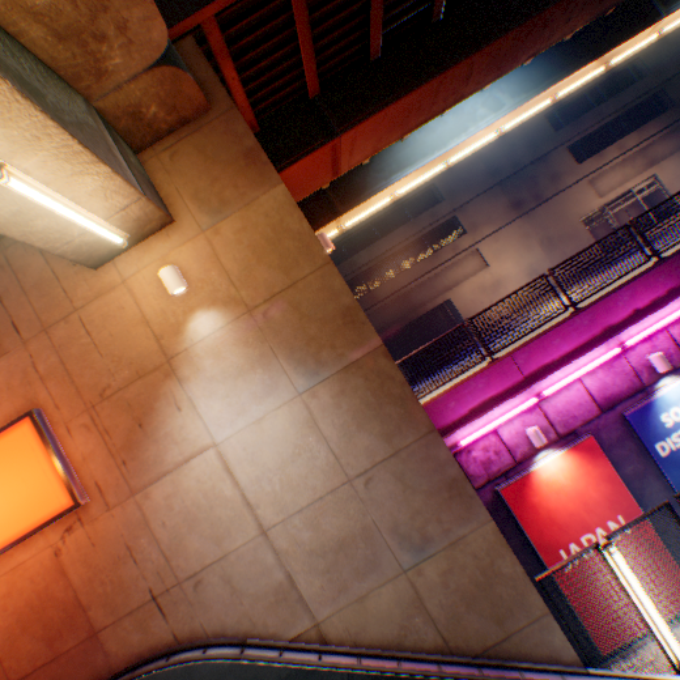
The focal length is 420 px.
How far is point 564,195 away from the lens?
31825 millimetres

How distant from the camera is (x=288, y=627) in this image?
6224 millimetres

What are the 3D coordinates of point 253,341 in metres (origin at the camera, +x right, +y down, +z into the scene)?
(-1.37, 0.02, 6.48)

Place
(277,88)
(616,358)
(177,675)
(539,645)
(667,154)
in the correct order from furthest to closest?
(667,154), (616,358), (277,88), (539,645), (177,675)

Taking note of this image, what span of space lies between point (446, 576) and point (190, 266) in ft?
20.0

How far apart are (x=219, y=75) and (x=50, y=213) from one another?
5.49 meters

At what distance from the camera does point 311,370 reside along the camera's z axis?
643 centimetres

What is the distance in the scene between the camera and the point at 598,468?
33.8ft

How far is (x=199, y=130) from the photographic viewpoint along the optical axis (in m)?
6.69

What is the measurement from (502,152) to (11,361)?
1350 inches

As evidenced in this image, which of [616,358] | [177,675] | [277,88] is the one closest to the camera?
[177,675]

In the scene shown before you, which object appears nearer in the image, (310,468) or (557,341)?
(310,468)

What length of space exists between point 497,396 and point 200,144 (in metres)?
8.62

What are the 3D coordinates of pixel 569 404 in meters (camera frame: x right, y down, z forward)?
(5.58, 1.57, 10.51)

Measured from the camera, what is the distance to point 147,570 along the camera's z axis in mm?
6294

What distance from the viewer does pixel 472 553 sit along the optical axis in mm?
6251

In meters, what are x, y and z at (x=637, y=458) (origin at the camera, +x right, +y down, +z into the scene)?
(7.14, 2.84, 10.46)

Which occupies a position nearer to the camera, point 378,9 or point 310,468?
point 310,468

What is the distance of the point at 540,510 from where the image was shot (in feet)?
33.7

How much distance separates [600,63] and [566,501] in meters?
16.5

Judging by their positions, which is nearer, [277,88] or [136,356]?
[136,356]

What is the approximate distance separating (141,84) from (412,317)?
26994 millimetres

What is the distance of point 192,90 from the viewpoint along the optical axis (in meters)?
6.28
